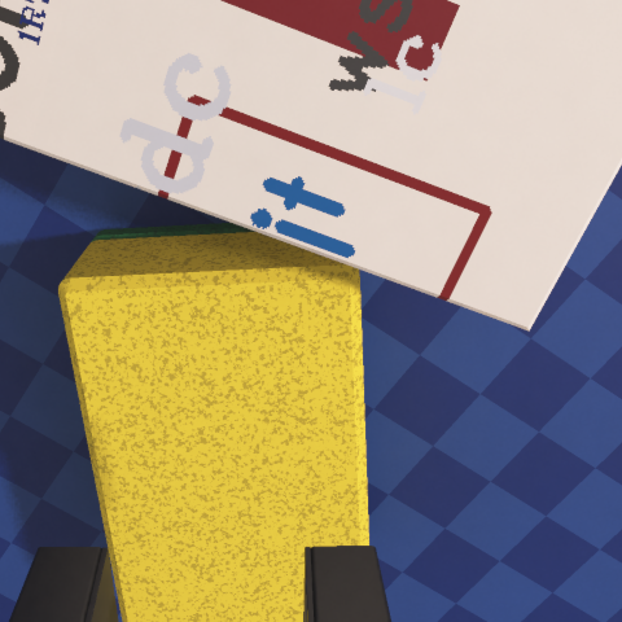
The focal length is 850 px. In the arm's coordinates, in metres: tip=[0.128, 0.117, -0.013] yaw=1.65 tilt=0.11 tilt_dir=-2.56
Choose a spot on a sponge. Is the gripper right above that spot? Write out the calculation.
Sponge: pixel (218, 415)
Going straight down, the gripper lands at: (240, 421)
Offset right in the image ~ -0.005 m
Offset up in the image ~ 0.001 m
Image right, in the arm's axes = (cos(yaw), sin(yaw)) = (cos(1.65), sin(1.65)) = (-0.079, 0.997)
Image up, in the arm's axes = (-sin(yaw), cos(yaw)) = (-0.997, -0.079)
Move = offset right * image right + offset up * image up = -0.005 * (-0.079, 0.997) + 0.001 * (-0.997, -0.079) = (-0.001, -0.005) m
Goal = tip + move = (0.128, 0.117) + (-0.001, -0.005) = (0.127, 0.112) m
Distance to move = sqrt((-0.001)**2 + (-0.005)**2) = 0.005 m
Lined up (within 0.02 m)? 0.005 < 0.02, so yes
